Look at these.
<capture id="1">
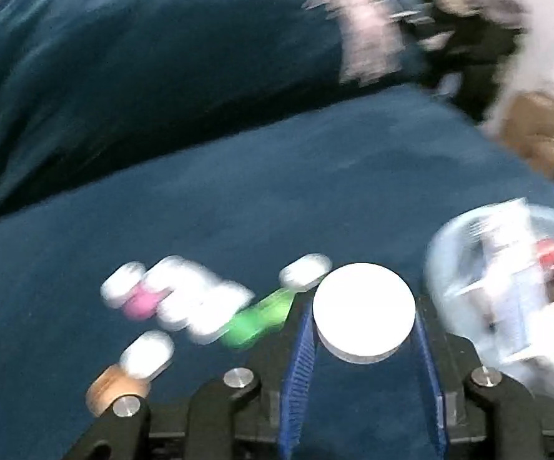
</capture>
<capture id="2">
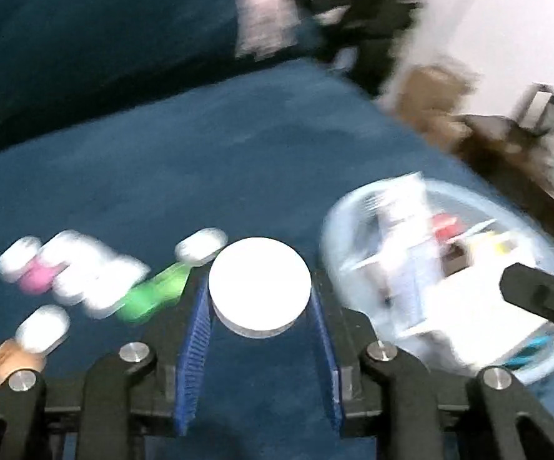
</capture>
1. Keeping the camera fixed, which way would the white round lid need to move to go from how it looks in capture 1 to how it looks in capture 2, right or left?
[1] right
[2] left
2
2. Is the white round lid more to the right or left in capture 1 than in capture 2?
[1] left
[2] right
2
